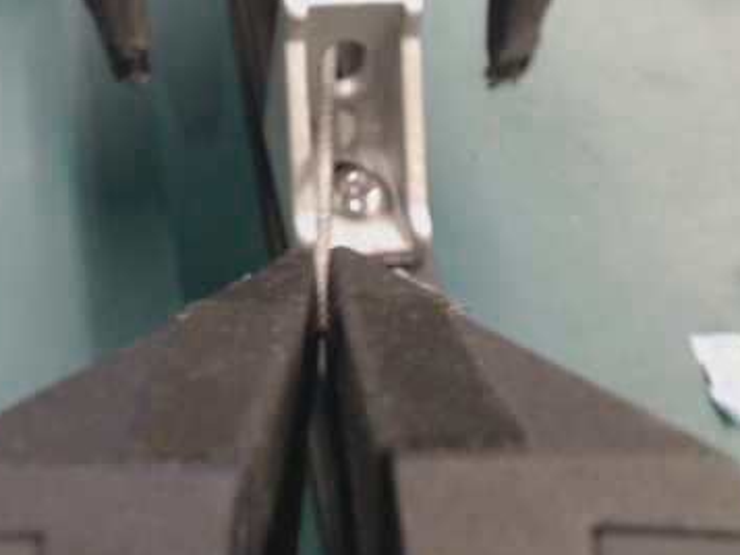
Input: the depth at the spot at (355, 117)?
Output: About 190 mm.
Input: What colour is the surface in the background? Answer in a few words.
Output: Pale blue-green
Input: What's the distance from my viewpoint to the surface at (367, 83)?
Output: Approximately 188 mm.
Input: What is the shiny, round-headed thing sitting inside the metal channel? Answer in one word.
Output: Screw
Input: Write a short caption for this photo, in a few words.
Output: Gripper fingers closed at a metal bracket
